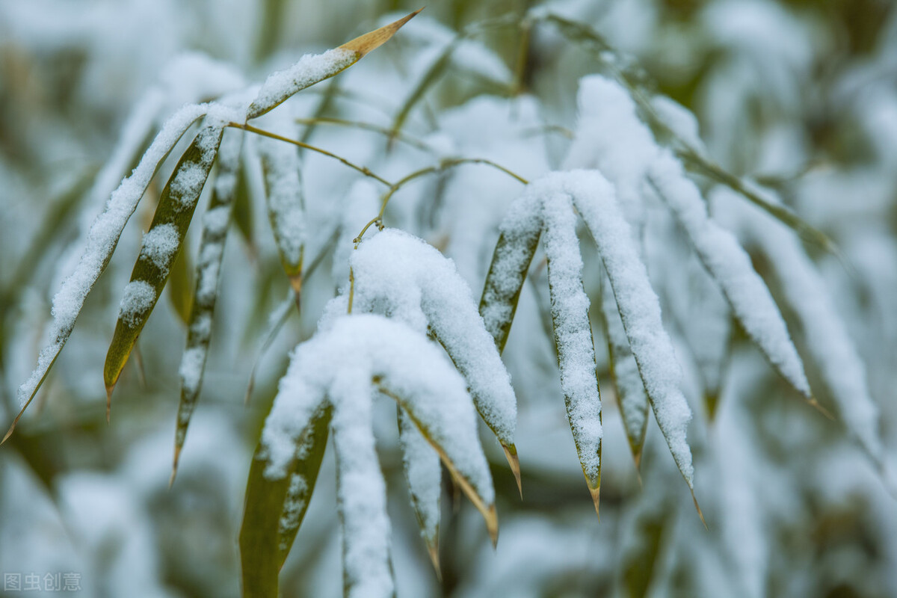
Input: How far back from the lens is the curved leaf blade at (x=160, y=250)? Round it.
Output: 23 centimetres
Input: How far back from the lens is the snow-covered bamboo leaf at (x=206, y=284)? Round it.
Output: 27 centimetres
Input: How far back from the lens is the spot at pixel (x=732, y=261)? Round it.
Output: 26 centimetres
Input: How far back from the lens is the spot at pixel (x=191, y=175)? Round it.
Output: 24 centimetres
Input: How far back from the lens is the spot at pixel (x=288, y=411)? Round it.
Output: 19 centimetres
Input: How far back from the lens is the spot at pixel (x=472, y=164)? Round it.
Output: 34 centimetres
